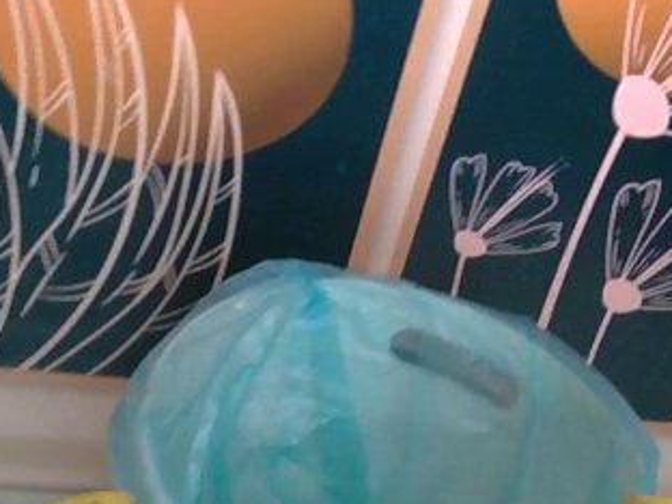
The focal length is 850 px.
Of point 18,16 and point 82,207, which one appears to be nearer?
point 18,16

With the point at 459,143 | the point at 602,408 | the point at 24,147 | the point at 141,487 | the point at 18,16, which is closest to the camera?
the point at 141,487

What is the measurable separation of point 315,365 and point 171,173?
0.548 feet

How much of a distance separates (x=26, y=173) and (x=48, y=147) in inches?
0.98

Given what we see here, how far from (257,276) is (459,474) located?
0.640 ft

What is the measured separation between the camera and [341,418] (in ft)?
1.865

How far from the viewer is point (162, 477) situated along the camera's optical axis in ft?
1.228

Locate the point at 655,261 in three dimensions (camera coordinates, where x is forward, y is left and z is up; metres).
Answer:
(0.686, -0.261, -0.008)

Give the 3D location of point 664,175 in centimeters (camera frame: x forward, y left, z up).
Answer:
(64.1, -25.2, 5.9)

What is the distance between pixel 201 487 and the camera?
46.6cm

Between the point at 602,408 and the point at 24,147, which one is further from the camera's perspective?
the point at 24,147

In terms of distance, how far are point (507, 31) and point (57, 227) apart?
0.338 meters

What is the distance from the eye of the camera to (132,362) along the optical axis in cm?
67.6

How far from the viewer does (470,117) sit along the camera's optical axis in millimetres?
594

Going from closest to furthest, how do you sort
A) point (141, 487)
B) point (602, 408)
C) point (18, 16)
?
1. point (141, 487)
2. point (602, 408)
3. point (18, 16)

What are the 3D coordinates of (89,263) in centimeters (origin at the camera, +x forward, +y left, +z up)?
(62.1, 17.7, -0.8)

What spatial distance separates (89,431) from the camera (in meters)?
0.710

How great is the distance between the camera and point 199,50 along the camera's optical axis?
54.4 centimetres

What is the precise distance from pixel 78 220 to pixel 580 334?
41.6 cm

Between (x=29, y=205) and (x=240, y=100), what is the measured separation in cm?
16.4

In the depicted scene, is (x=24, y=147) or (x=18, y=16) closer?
(x=18, y=16)

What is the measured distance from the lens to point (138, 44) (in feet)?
1.760

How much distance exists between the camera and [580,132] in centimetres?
61.1
